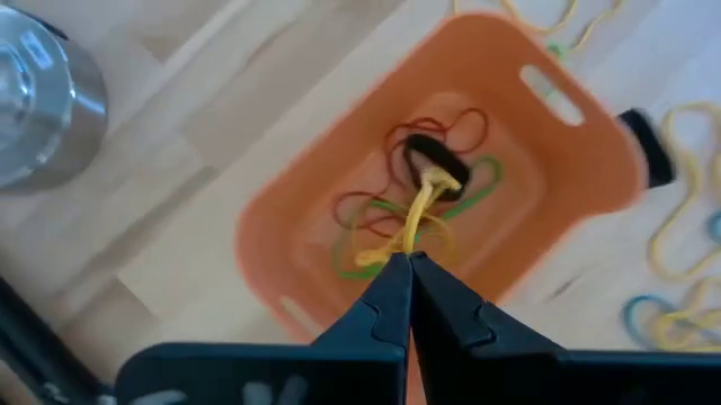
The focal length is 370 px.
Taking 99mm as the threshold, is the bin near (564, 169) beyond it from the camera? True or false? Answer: true
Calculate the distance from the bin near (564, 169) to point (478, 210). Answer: 6cm
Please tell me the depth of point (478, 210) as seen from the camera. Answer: 27cm
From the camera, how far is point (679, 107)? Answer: 28cm
